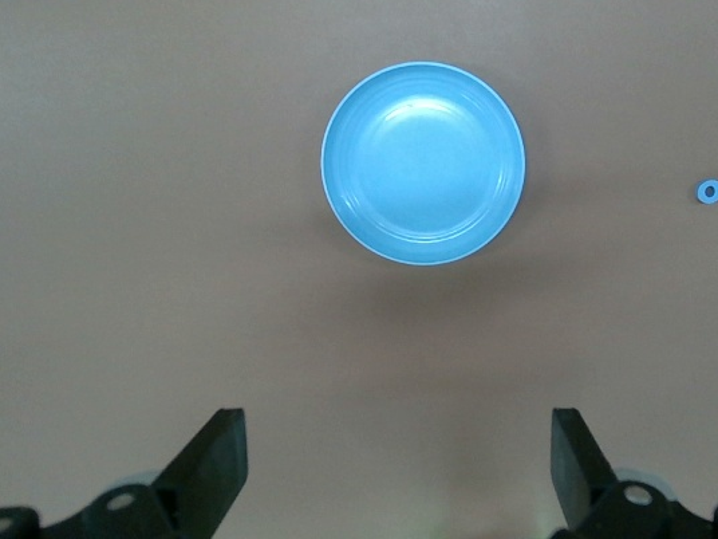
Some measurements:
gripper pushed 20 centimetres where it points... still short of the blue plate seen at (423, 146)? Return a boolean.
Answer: true
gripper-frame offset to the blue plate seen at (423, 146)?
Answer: 0.1 centimetres to the right; 10.6 centimetres up; 36.0 centimetres forward
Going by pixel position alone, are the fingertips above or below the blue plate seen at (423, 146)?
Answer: below
